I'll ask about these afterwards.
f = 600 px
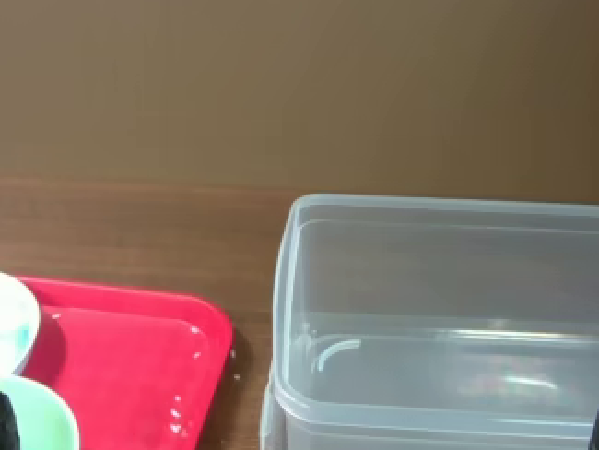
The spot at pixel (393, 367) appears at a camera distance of 0.384 metres.
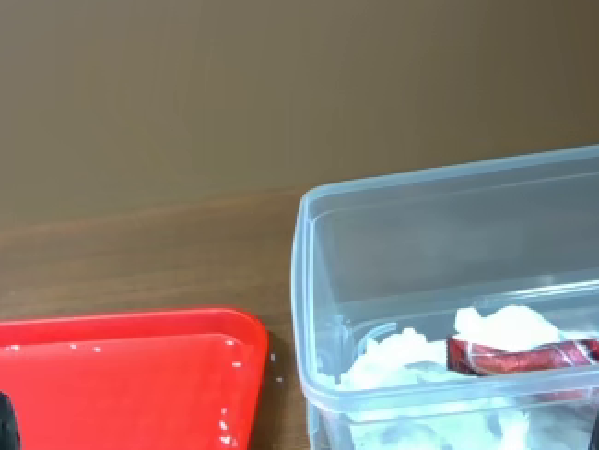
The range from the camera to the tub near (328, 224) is 0.370 metres.
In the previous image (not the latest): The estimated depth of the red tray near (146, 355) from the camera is 0.389 metres.
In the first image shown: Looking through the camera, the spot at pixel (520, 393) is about 0.367 metres away.
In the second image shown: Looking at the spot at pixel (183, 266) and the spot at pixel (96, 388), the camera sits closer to the spot at pixel (96, 388).
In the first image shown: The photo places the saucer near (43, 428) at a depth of 0.286 metres.
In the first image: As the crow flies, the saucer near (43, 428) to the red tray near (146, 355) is 0.107 metres.
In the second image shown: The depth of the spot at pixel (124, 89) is 0.585 metres.
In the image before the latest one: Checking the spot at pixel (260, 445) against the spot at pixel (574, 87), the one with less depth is the spot at pixel (260, 445).
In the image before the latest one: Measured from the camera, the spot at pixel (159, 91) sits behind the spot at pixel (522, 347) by 0.184 metres.
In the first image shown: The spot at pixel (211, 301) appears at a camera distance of 0.449 metres.
